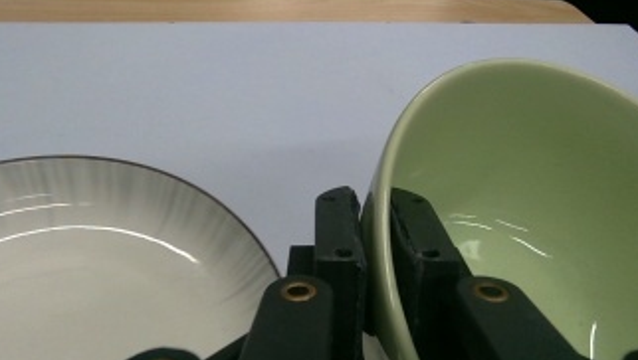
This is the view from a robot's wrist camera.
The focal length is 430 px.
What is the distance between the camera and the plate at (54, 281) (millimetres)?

approx. 184 mm

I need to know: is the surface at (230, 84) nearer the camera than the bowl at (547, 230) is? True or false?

false

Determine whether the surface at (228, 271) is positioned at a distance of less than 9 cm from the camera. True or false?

false

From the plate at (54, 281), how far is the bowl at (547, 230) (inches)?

approx. 7.7 in

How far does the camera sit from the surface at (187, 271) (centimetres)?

approx. 19.9 cm

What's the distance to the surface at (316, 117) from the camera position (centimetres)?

approx. 30.4 cm

